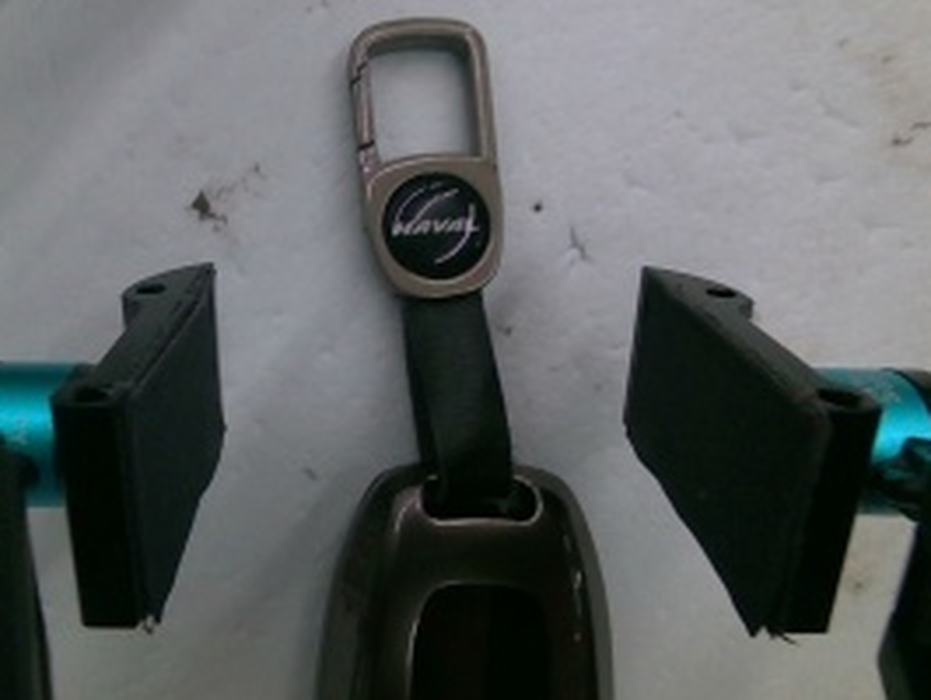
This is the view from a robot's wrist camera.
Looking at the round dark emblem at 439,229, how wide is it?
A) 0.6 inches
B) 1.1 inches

A

